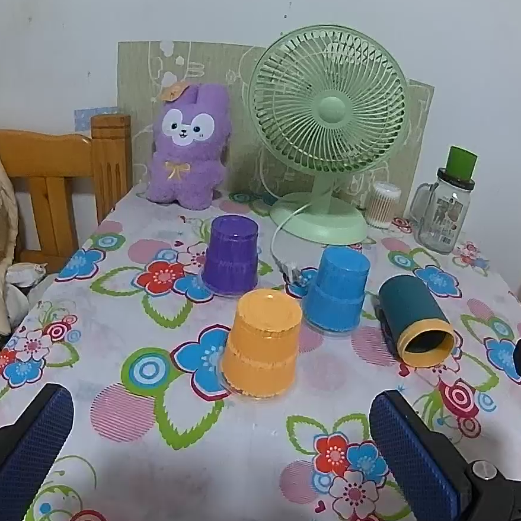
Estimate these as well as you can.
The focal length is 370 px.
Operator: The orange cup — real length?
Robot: Somewhere around 9.1 cm.
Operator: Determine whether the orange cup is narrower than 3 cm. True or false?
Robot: false
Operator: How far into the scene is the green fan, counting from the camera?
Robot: I'd estimate 39.3 cm.
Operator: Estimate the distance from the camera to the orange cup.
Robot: About 28.5 cm.
